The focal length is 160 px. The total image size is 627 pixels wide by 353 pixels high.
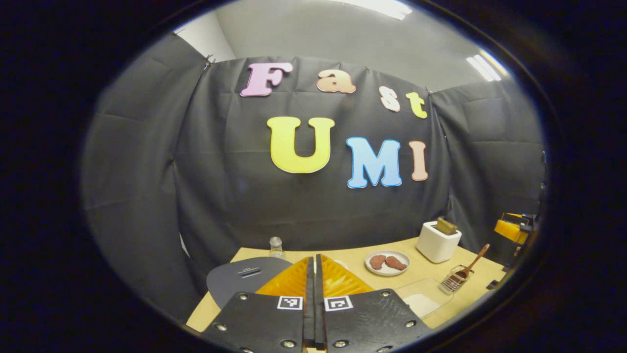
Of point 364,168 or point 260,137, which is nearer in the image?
point 260,137

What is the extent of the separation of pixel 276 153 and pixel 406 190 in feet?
2.805

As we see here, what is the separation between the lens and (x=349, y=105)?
0.833 metres

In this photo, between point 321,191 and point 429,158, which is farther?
point 429,158

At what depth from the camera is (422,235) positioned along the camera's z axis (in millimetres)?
631

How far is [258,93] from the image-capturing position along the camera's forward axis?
2.422 feet

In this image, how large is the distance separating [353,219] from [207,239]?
2.738 ft

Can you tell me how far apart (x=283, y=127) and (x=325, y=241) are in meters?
0.742

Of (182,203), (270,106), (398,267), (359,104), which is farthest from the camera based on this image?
(359,104)

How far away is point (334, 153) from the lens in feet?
2.685

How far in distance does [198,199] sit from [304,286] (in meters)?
0.797

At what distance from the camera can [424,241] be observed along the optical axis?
59.5 cm

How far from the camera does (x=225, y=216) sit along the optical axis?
0.686 metres

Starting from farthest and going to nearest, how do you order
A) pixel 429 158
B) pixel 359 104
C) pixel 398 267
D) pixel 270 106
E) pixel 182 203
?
pixel 429 158 > pixel 359 104 > pixel 270 106 > pixel 182 203 > pixel 398 267

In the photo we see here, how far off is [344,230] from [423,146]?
905 millimetres

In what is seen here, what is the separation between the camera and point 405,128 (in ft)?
2.984

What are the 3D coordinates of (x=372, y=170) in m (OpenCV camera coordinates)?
(0.341, -0.057, 0.848)

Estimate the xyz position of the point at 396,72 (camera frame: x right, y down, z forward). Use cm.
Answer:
(81.7, -119.0, 102.1)

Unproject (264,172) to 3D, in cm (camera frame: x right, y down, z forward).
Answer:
(-23.6, -4.0, 74.3)

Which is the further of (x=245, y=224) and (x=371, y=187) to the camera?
(x=371, y=187)

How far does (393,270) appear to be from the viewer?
486 mm

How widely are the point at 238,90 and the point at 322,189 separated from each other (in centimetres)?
81.7

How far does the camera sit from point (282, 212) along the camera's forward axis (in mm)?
767
